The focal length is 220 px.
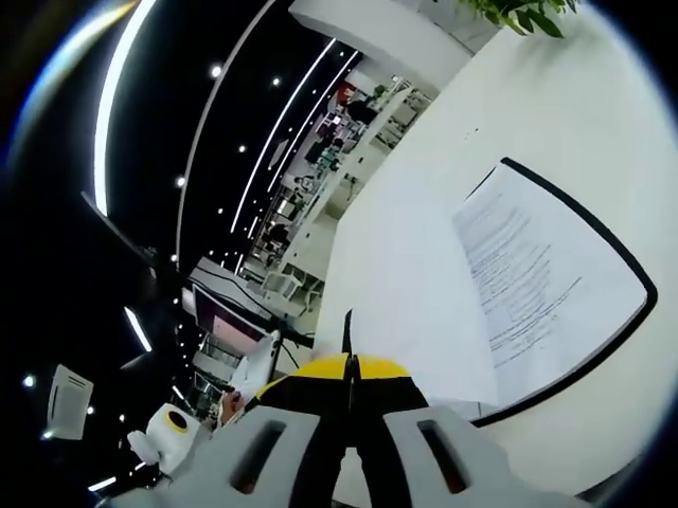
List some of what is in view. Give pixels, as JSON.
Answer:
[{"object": "ceiling lights", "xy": [107, 118]}]

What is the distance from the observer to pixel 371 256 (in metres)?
0.592

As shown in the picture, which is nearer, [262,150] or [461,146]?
[461,146]

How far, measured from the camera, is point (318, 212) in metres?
2.702

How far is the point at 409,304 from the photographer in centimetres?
34.6

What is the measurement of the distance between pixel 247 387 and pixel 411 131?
1.181 meters

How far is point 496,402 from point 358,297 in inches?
16.26

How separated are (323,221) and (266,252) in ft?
10.579

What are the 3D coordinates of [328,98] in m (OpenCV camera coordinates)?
(-0.558, -4.689, 5.305)

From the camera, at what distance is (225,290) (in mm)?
4243

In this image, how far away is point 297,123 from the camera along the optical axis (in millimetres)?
5530

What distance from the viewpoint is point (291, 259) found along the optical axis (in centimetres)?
295.5

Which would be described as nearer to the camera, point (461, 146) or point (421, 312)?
point (421, 312)

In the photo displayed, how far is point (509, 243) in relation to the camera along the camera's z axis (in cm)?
21.4

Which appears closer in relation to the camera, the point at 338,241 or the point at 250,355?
the point at 250,355

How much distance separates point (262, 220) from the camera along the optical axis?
18.050 feet

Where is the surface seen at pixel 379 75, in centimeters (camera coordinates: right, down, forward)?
(90.7, -525.4, 475.3)

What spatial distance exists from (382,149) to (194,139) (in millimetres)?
2409
